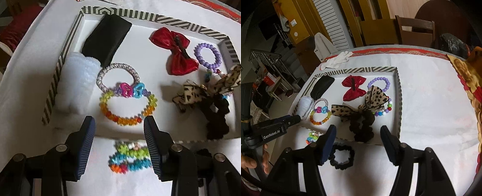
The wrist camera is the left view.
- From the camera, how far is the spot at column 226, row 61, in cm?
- 26.6 cm or so.
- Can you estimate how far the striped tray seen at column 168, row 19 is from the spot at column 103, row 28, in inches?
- 5.2 in
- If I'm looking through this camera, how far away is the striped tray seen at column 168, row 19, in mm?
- The depth is 251 mm.
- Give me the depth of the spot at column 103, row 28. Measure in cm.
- 22.3 cm.
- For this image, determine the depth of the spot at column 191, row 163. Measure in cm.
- It's roughly 6.5 cm from the lens.
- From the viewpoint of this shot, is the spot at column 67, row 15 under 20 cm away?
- Nope.
